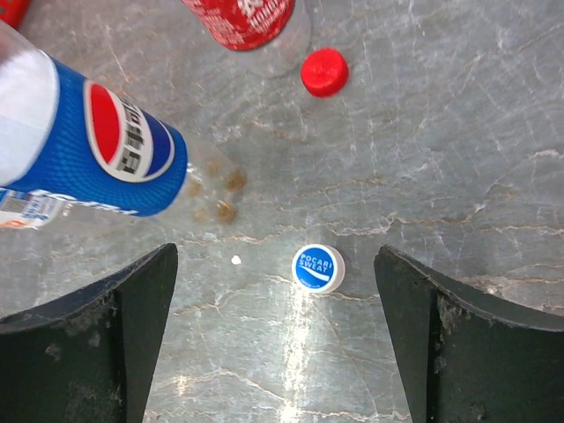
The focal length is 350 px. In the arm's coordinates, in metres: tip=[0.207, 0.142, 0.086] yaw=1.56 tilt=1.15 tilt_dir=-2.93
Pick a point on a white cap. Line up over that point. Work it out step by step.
White cap: pixel (318, 264)
Going straight down, the gripper lands at: (322, 262)
Error right in the image ≈ -0.002 m
Error up in the image ≈ -0.001 m
Image right, in the arm's axes = (cos(yaw), sin(yaw)) = (cos(1.56), sin(1.56)) = (0.011, 1.000)
Image up, in the arm's axes = (-sin(yaw), cos(yaw)) = (-1.000, 0.011)
Move = error right · image right + error up · image up = -0.002 · (0.011, 1.000) + (-0.001) · (-1.000, 0.011) = (0.001, -0.002) m
New position = tip + move = (0.207, 0.142) + (0.001, -0.002) = (0.208, 0.140) m
Length of the move = √(0.001² + (-0.002)²) = 0.002 m
Lined up before moving (within 0.02 m)? 0.002 < 0.02, so yes
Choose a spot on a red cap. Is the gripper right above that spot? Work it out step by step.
Red cap: pixel (323, 70)
Going straight down, the gripper lands at: (322, 262)
Error right in the image ≈ 0.006 m
Error up in the image ≈ 0.129 m
Image right, in the arm's axes = (cos(yaw), sin(yaw)) = (cos(1.56), sin(1.56)) = (0.011, 1.000)
Image up, in the arm's axes = (-sin(yaw), cos(yaw)) = (-1.000, 0.011)
Move = error right · image right + error up · image up = 0.006 · (0.011, 1.000) + 0.129 · (-1.000, 0.011) = (-0.129, 0.007) m
New position = tip + move = (0.207, 0.142) + (-0.129, 0.007) = (0.078, 0.149) m
Length of the move = √((-0.129)² + 0.007²) = 0.129 m
Lined up (within 0.02 m)? 0.129 ≥ 0.02, so no
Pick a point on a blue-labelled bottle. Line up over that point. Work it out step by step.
Blue-labelled bottle: pixel (79, 145)
Going straight down, the gripper lands at: (322, 262)
Error right in the image ≈ -0.061 m
Error up in the image ≈ 0.042 m
Image right, in the arm's axes = (cos(yaw), sin(yaw)) = (cos(1.56), sin(1.56)) = (0.011, 1.000)
Image up, in the arm's axes = (-sin(yaw), cos(yaw)) = (-1.000, 0.011)
Move = error right · image right + error up · image up = -0.061 · (0.011, 1.000) + 0.042 · (-1.000, 0.011) = (-0.043, -0.061) m
New position = tip + move = (0.207, 0.142) + (-0.043, -0.061) = (0.164, 0.081) m
Length of the move = √((-0.043)² + (-0.061)²) = 0.075 m
Lined up before moving (within 0.02 m)? 0.075 ≥ 0.02, so no
